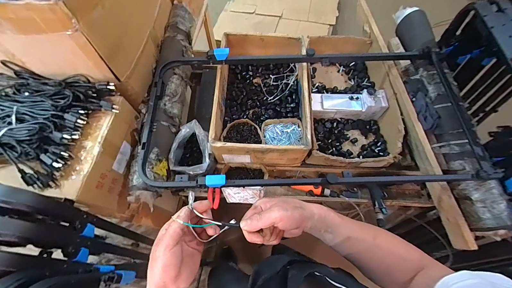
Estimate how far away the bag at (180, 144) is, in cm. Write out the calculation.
Endpoints: (193, 120), (193, 175)
Actual size ≈ 20.6 cm
Size in the image = 175 - 120 = 55 px
Focal length ≈ 230 px
Depth = focal length · actual size / size in the image = 230 · 20.6 / 55 = 86.1 cm
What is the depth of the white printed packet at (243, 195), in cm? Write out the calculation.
Endpoints: (222, 194), (264, 193)
Actual size ≈ 15.0 cm
Size in the image = √((264 - 222)² + (194 - 193)²) = 42 px
Depth = focal length · actual size / size in the image = 230 · 15.0 / 42 = 82.1 cm
